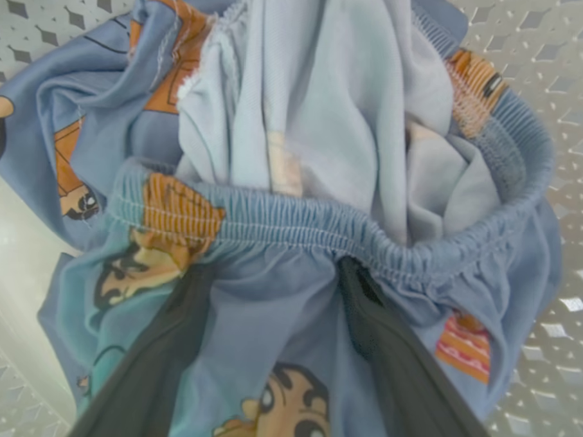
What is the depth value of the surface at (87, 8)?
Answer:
4.5 inches
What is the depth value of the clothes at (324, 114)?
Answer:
3.9 inches
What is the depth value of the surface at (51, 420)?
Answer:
5.9 inches
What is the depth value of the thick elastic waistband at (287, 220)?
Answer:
3.7 inches
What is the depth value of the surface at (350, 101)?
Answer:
3.8 inches
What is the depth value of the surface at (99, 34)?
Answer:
4.8 inches
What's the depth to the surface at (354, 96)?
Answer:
4.0 inches
